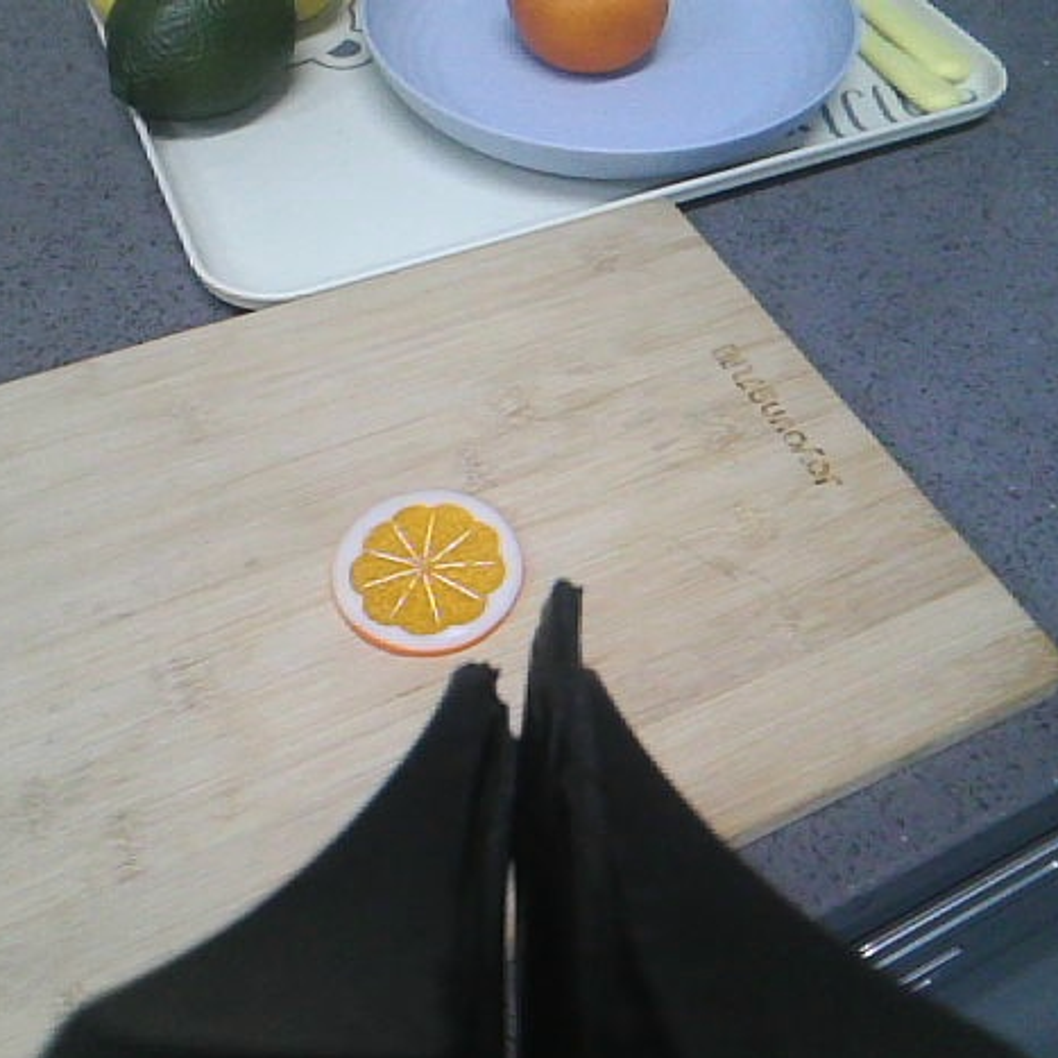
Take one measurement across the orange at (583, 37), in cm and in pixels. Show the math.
Real span: about 6.2 cm
Edge pixels: (522, 37), (658, 37)
Span in pixels = 658 - 522 = 136 px
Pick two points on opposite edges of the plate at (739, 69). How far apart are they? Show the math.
Real span: about 19.0 cm
Edge pixels: (395, 89), (832, 89)
Span in pixels = 832 - 395 = 437 px
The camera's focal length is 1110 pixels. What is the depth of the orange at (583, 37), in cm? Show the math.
Distance = focal length * real span / span in pixels = 1110 * 6.2 / 136 = 50.6 cm
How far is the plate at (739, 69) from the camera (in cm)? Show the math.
Distance = focal length * real span / span in pixels = 1110 * 19.0 / 437 = 48.3 cm
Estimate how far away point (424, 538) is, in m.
0.34
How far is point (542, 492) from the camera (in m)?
0.36
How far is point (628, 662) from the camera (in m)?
0.32
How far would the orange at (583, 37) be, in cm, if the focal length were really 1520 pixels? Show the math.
Distance = focal length * real span / span in pixels = 1520 * 6.2 / 136 = 69.3 cm
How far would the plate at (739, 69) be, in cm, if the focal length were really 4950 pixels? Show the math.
Distance = focal length * real span / span in pixels = 4950 * 19.0 / 437 = 215.2 cm
